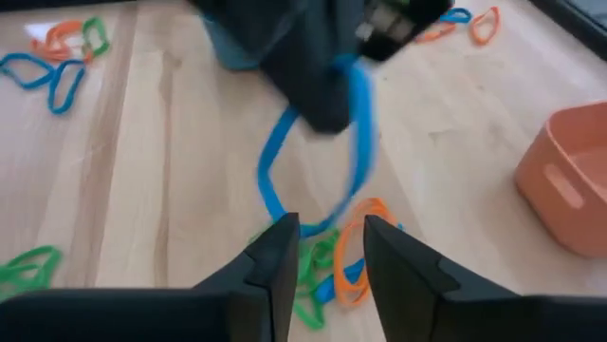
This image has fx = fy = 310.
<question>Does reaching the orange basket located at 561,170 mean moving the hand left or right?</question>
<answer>right</answer>
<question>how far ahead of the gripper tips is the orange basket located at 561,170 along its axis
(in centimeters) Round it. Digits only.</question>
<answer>10</answer>
